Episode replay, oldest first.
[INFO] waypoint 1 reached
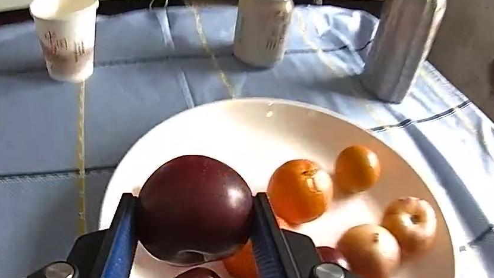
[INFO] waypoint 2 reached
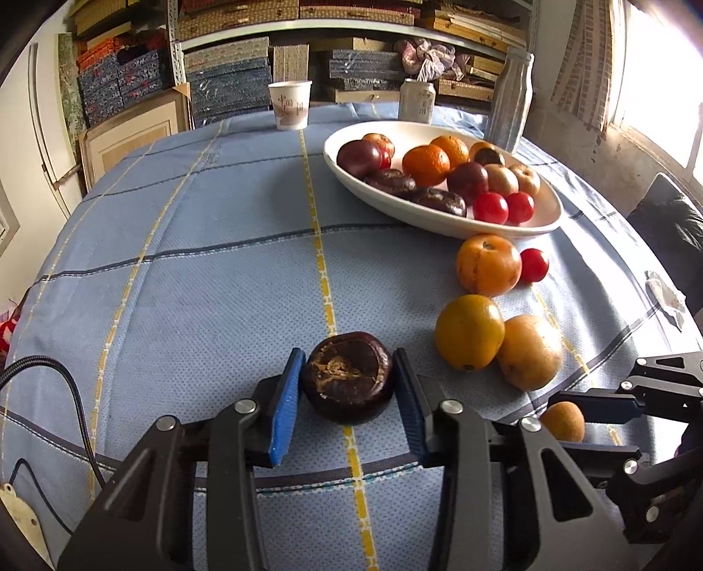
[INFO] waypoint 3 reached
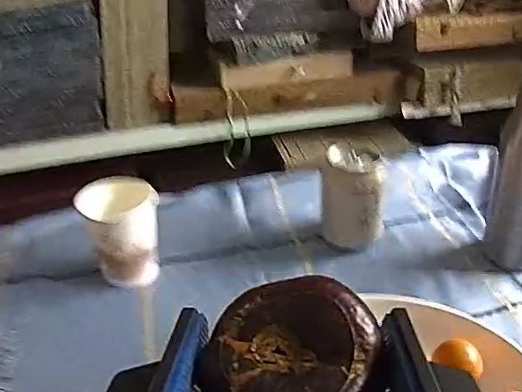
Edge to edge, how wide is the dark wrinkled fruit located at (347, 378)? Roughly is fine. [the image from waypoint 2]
4 centimeters

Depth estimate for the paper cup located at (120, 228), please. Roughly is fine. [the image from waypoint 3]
46 centimeters

